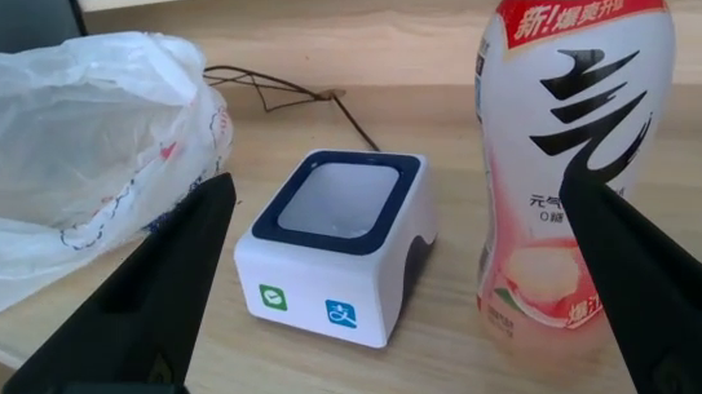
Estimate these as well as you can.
Pixel (184, 147) appears at a camera distance of 0.40 m.
Pixel (462, 31) appears at a camera distance of 0.52 m.
Pixel (410, 299) appears at a camera distance of 0.26 m.
Pixel (625, 72) appears at a camera distance of 0.12 m.
Pixel (221, 295) appears at a camera distance of 0.30 m.
Pixel (561, 165) appears at a camera distance of 0.14 m.
The range from the camera to pixel (292, 34) is 0.63 m.
